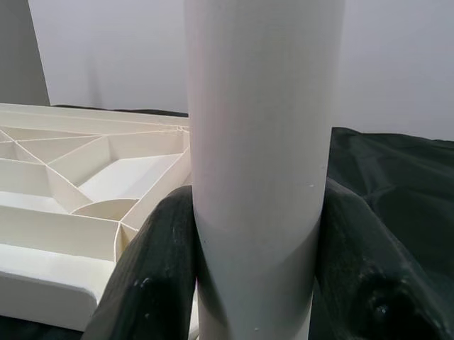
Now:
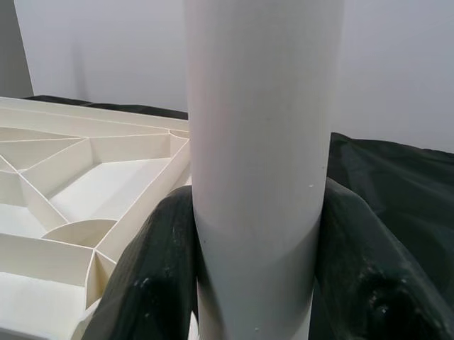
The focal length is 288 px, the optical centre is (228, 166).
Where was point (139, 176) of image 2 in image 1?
[155, 168]
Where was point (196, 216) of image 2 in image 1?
on the gripper
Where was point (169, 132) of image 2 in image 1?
[182, 128]
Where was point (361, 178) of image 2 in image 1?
[371, 165]
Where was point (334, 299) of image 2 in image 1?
on the gripper
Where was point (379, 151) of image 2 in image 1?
[388, 141]
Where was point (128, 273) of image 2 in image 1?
on the gripper
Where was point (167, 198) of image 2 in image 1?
on the gripper
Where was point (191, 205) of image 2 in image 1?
on the gripper
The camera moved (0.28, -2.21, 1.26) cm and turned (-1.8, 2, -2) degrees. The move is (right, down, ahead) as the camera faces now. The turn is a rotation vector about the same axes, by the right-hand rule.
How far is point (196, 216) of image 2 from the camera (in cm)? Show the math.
Same point in image 1: it moves with the camera, so can't triangulate
Depth ≈ 7.4 cm
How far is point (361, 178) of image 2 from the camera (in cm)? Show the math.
Same point in image 1: (371, 165)
Lens distortion: small
Without the rotation = (371, 165) rotated by (1.8, -2, 2) degrees = (359, 161)
Parallax in y = 161 - 178 = -17 px
Pixels from centre = 161 - 166 = -5 px
Depth = (focal length × move down - pixels from centre × move ahead) / parallax = (288 × (-2.21) - (-5) × 1.26) / (-17) = (-636.48 - (-6.3)) / (-17) = -630.18 / (-17) = 37.1 cm
